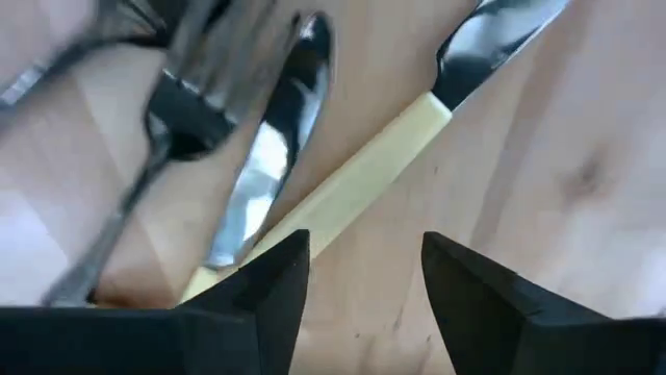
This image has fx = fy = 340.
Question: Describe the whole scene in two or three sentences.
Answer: Metal cutlery, including a fork and knives with cream handles, lies on a light wooden surface. Two black gripper fingers reach in from the bottom edge. The cutlery on the left is blurry.

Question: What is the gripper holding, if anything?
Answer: Nothing

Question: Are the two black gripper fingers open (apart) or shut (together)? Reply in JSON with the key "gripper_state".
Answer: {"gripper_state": "open"}

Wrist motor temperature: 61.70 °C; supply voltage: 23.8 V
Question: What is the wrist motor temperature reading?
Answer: The wrist motor temperature is 61.70 °C.

Question: Work out how far the dark steel fork at (x=171, y=124) is from the camera's viewpoint.
Answer: 104 mm

